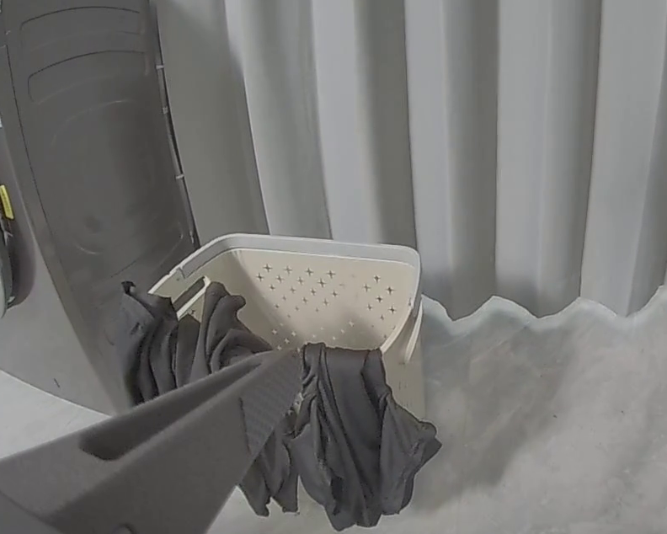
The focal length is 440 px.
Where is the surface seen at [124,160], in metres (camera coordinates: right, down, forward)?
(-0.429, -0.189, 0.880)

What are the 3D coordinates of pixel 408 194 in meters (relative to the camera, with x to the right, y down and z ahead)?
(0.161, -0.155, 0.954)

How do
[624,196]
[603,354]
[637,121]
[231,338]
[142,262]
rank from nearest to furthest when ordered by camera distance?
[231,338] < [637,121] < [624,196] < [603,354] < [142,262]

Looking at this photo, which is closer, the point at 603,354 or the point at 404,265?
the point at 404,265

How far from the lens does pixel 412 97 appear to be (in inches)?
33.01

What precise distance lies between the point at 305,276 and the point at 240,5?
1.756ft

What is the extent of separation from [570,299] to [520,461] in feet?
1.426

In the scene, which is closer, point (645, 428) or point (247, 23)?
point (645, 428)

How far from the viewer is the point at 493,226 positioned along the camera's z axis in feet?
3.080

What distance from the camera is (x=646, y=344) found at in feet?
2.674

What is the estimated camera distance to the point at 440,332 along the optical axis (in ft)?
3.370

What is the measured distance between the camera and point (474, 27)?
2.258 feet

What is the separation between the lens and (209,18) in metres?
0.888

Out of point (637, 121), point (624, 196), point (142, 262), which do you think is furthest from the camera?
point (142, 262)

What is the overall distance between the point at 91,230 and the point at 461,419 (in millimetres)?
754

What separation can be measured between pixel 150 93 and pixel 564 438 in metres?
1.054

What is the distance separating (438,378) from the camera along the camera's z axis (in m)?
0.913

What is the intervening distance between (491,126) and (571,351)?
0.521 metres

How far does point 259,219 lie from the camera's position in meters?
1.157

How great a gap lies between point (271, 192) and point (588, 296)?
779mm

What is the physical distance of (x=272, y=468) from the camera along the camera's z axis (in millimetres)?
583

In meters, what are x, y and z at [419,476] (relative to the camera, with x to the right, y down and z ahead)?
(0.123, 0.357, 0.736)

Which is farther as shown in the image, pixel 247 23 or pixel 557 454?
pixel 247 23
